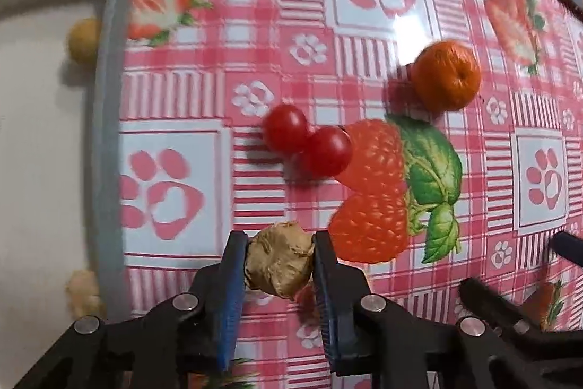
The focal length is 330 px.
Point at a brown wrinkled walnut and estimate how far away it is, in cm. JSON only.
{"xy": [278, 264], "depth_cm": 10.5}
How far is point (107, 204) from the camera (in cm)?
12.7
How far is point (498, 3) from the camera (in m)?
0.194
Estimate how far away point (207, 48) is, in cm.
16.3
